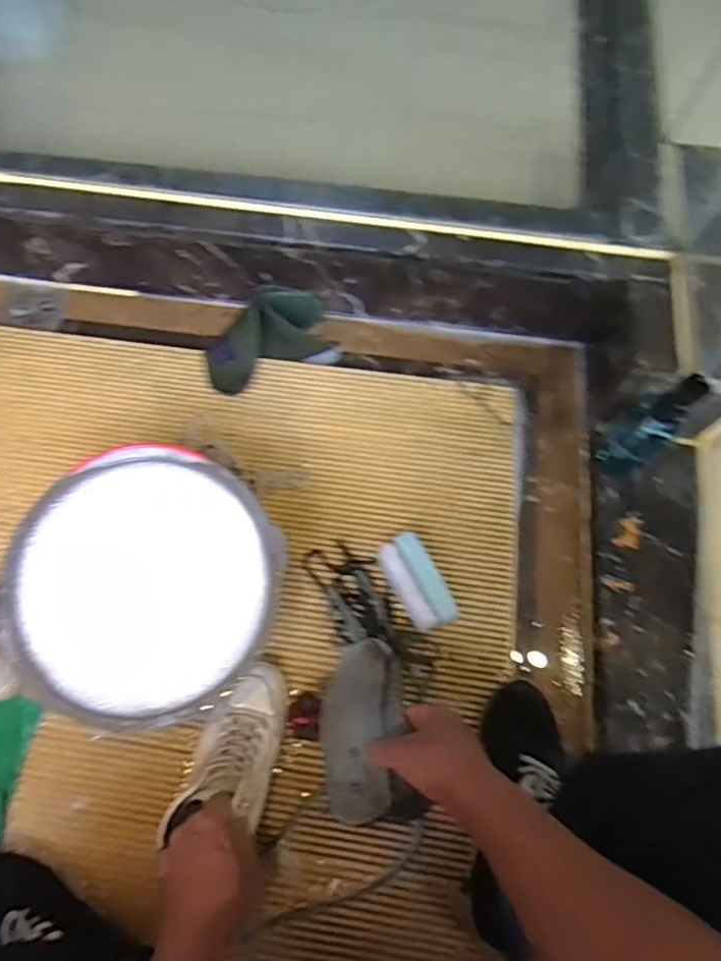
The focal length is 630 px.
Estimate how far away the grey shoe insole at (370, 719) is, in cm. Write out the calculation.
Endpoints: (348, 646), (379, 820)
Physical size ~ 18.5 cm
Apparent size = sqrt((379 - 348)**2 + (820 - 646)**2) = 177 px
Distance from the camera = focal length * physical size / apparent size = 630 * 18.5 / 177 = 65.8 cm
